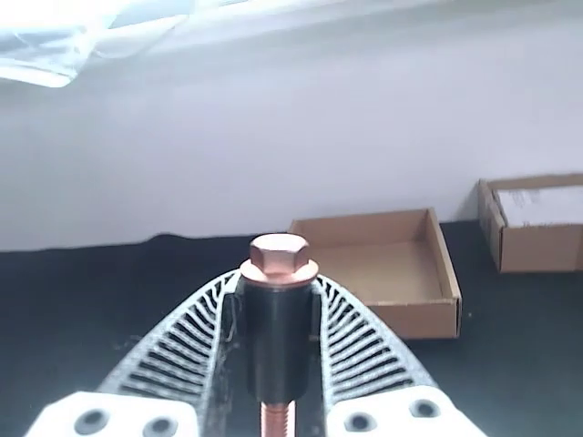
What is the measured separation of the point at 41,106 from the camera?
505mm

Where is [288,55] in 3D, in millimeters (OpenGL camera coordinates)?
(1, 162, -427)

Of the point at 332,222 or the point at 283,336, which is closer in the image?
the point at 283,336

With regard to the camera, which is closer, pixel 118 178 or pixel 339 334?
pixel 339 334

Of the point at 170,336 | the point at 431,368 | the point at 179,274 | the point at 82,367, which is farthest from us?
the point at 179,274

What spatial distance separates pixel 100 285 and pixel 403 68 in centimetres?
41.9

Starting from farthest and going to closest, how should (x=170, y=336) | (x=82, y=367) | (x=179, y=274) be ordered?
(x=179, y=274)
(x=82, y=367)
(x=170, y=336)

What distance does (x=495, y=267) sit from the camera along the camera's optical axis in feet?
1.259

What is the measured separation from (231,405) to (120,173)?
33.4 centimetres

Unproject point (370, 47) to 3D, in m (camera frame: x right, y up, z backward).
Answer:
(0.081, 0.162, -0.408)

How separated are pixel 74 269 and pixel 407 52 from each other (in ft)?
1.581

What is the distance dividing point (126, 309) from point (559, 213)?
43.6cm

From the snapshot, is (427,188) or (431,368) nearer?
(431,368)

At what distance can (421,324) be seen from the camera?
0.313 metres

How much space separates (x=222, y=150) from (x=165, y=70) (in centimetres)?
10.6

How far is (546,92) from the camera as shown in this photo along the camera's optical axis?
1.285 feet

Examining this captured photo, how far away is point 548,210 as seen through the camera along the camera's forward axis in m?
0.377

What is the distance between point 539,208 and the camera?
0.384m

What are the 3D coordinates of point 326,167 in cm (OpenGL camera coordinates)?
(4.5, 5.1, -47.0)

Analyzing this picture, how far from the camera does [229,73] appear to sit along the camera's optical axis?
44.7 centimetres

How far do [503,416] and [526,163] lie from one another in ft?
0.870

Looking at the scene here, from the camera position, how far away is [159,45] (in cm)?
45.0

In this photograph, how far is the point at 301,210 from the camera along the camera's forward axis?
50.0 centimetres
